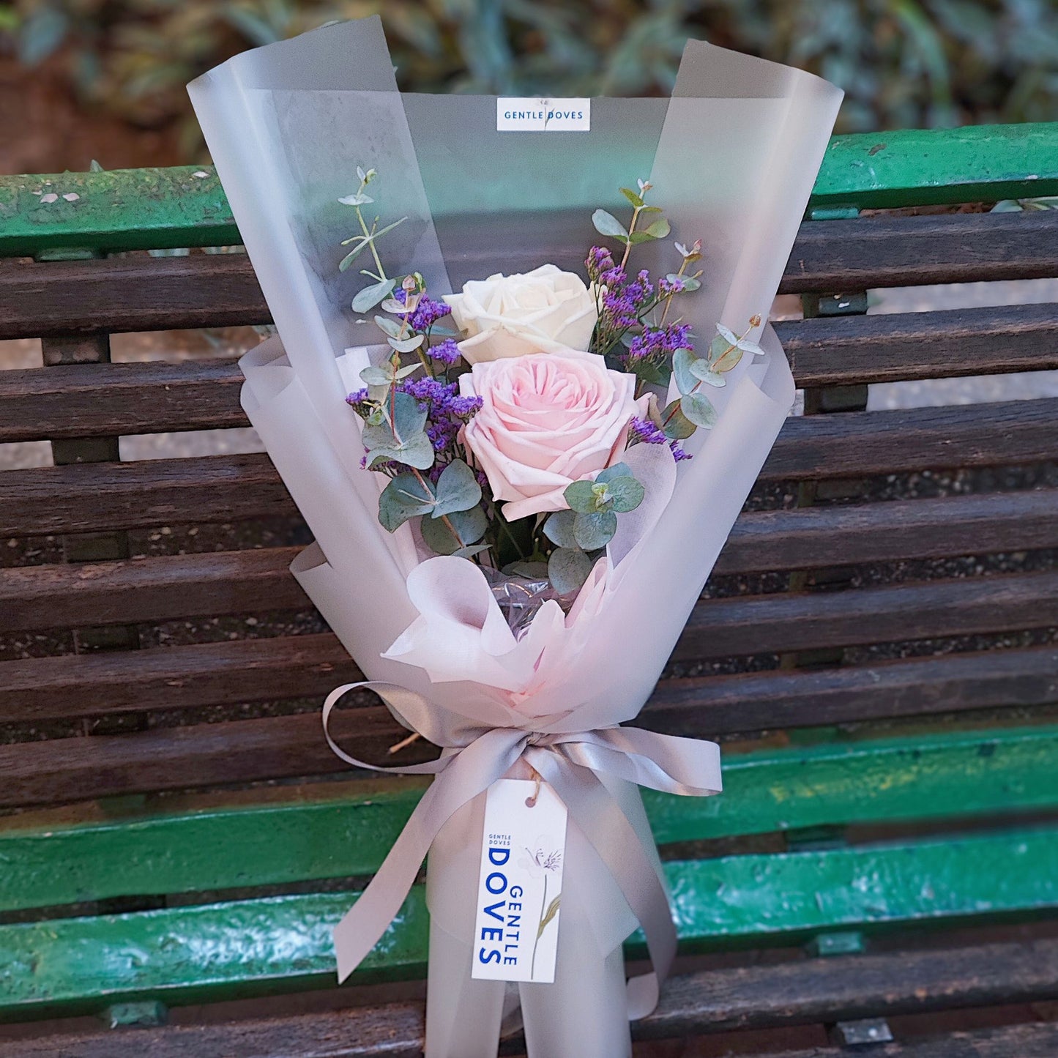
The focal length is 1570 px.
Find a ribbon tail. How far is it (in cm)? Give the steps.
Pixel: (619, 865)
Edges: (545, 750), (655, 1006)
Size in pixels = √((655 − 545)² + (1006 − 750)²) = 279 px
Physical size ≈ 13.7 cm
Depth = focal length × physical size ÷ size in pixels = 1570 × 13.7 ÷ 279 = 77.1 cm
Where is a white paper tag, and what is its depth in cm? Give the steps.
Pixel: (520, 882)
Edges: (513, 980), (526, 779)
Size in pixels = √((526 − 513)² + (980 − 779)²) = 201 px
Physical size ≈ 9.5 cm
Depth = focal length × physical size ÷ size in pixels = 1570 × 9.5 ÷ 201 = 74.2 cm
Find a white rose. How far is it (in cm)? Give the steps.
Pixel: (523, 314)
Edges: (455, 322), (594, 306)
Size in pixels = √((594 − 455)² + (322 − 306)²) = 140 px
Physical size ≈ 6.4 cm
Depth = focal length × physical size ÷ size in pixels = 1570 × 6.4 ÷ 140 = 71.8 cm
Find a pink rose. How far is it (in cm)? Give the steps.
Pixel: (546, 425)
Edges: (480, 466), (632, 375)
Size in pixels = √((632 − 480)² + (466 − 375)²) = 177 px
Physical size ≈ 7.7 cm
Depth = focal length × physical size ÷ size in pixels = 1570 × 7.7 ÷ 177 = 68.3 cm
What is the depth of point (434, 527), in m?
0.72
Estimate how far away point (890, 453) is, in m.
0.88
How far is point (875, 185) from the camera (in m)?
0.86
